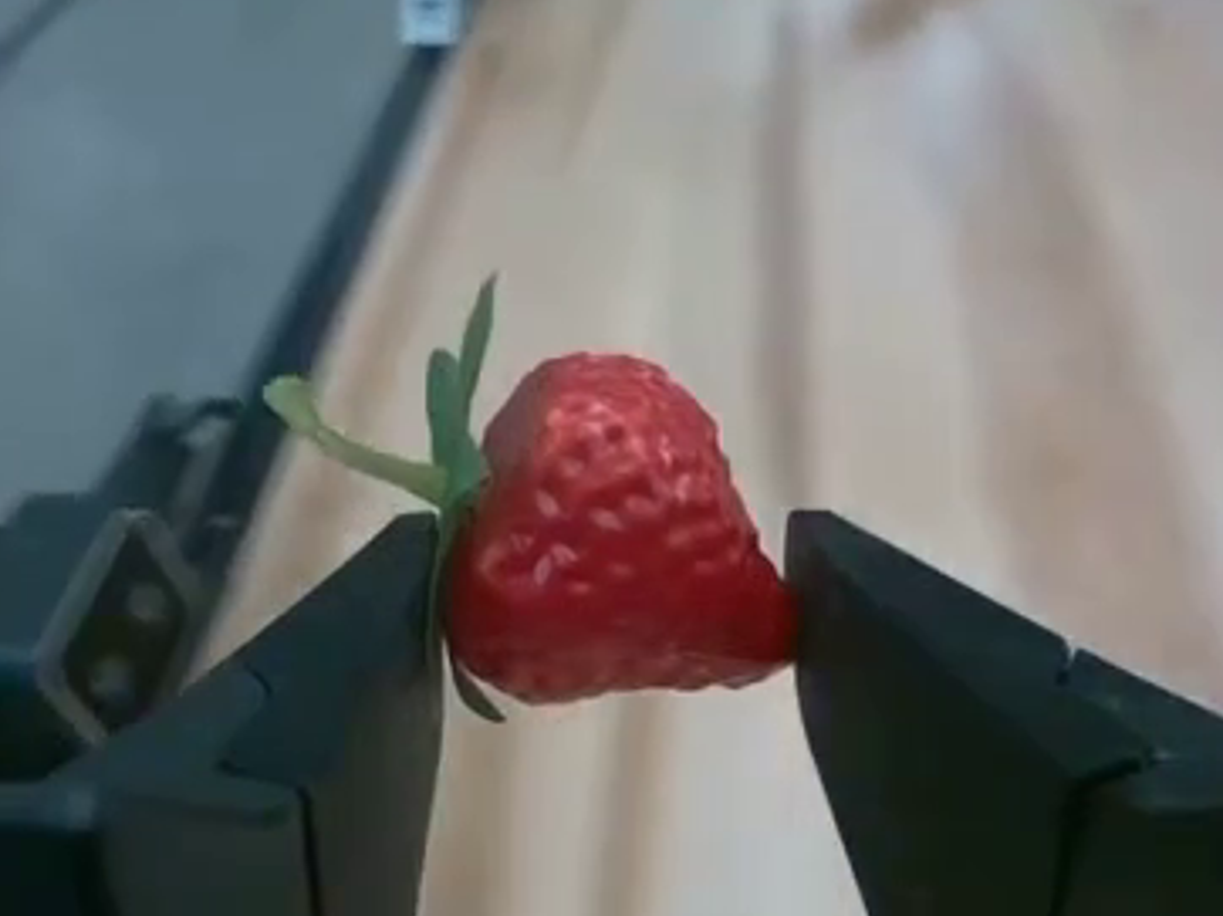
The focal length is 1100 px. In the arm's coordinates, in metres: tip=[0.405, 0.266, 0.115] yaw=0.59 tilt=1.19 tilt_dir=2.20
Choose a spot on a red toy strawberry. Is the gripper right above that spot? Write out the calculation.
Red toy strawberry: pixel (609, 589)
Where the gripper would land: (617, 553)
Gap right in the picture ≈ -0.002 m
Gap up in the picture ≈ -0.010 m
Picture right, in the arm's axes = (cos(yaw), sin(yaw)) = (cos(0.59), sin(0.59)) = (0.831, 0.556)
Picture up, in the arm's axes = (-sin(yaw), cos(yaw)) = (-0.556, 0.831)
Move = gap right · picture right + gap up · picture up = -0.002 · (0.831, 0.556) + (-0.010) · (-0.556, 0.831) = (0.004, -0.009) m
Target = tip + move = (0.405, 0.266) + (0.004, -0.009) = (0.409, 0.257) m
Length of the move = √(0.004² + (-0.009)²) = 0.010 m
Lined up (within 0.02 m)? 0.010 < 0.02, so yes
